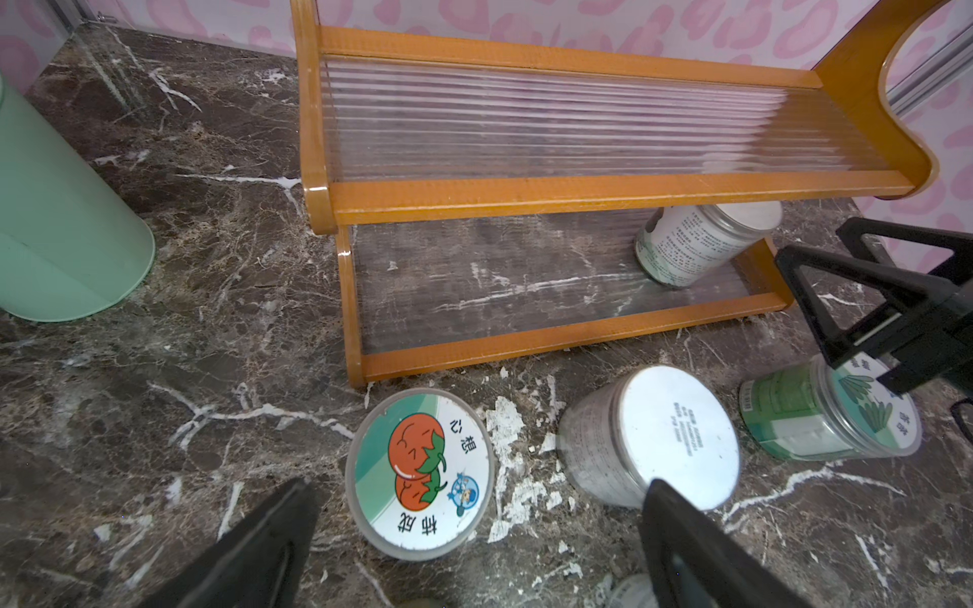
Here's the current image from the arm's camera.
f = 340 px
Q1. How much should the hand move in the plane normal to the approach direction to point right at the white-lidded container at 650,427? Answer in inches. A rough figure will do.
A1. Move the gripper 4 inches to the right and 3 inches down.

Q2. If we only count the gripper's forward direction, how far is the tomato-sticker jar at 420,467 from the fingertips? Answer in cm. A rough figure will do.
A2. Around 7 centimetres to go.

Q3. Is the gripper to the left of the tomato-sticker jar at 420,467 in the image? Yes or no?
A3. no

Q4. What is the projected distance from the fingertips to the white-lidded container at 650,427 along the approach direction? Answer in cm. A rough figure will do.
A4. Approx. 10 centimetres.

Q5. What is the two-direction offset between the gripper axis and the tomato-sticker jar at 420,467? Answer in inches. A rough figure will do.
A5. To line the gripper up with the tomato-sticker jar at 420,467 in its own frame, it should move 1 inch to the left and 3 inches down.

